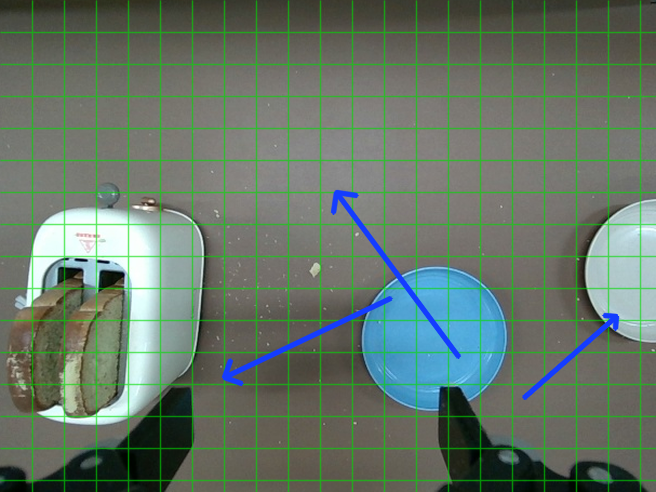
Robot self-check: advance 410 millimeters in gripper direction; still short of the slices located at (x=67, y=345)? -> No
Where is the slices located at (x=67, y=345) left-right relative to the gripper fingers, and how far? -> Left: 221 millimeters
